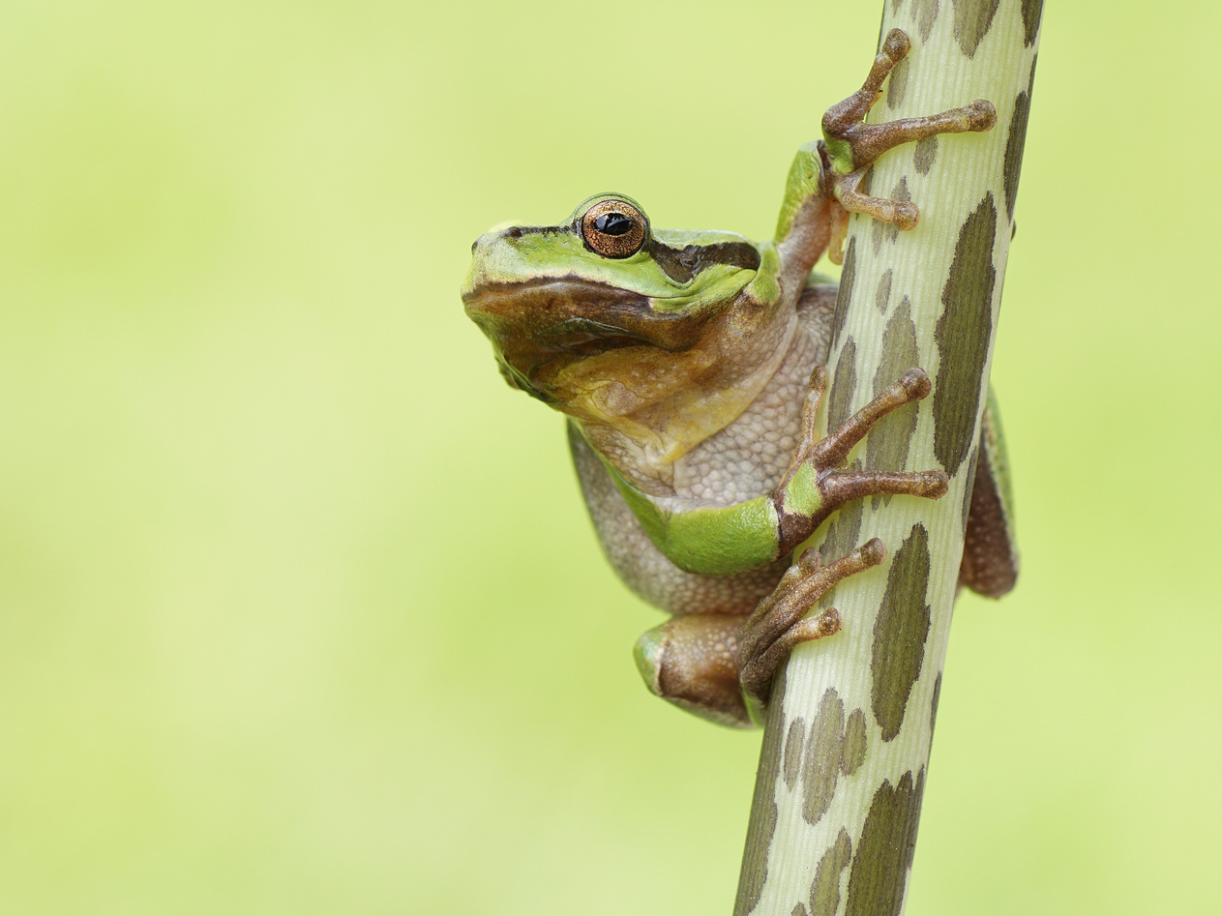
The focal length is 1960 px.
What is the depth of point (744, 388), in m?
0.114
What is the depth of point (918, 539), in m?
0.098
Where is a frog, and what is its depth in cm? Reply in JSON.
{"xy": [722, 405], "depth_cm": 11.4}
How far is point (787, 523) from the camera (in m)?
0.102
